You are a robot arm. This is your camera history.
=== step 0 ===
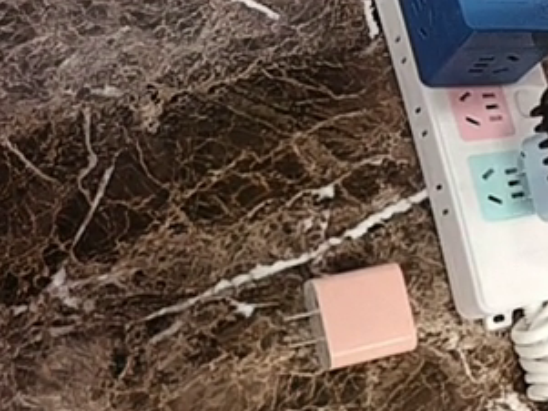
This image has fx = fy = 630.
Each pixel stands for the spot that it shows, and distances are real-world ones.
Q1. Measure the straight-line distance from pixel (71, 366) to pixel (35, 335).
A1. I get 2.3 cm.

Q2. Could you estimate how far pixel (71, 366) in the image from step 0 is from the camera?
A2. About 27.4 cm.

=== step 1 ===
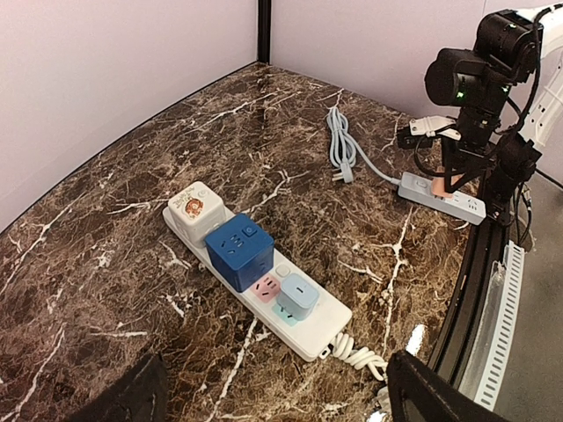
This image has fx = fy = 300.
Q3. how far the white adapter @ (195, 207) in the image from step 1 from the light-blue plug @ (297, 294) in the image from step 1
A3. Around 16.2 cm, point to point.

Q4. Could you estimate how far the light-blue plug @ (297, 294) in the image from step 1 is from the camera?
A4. I'd estimate 31.1 cm.

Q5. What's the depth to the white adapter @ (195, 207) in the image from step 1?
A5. The camera is 36.4 cm from the white adapter @ (195, 207) in the image from step 1.

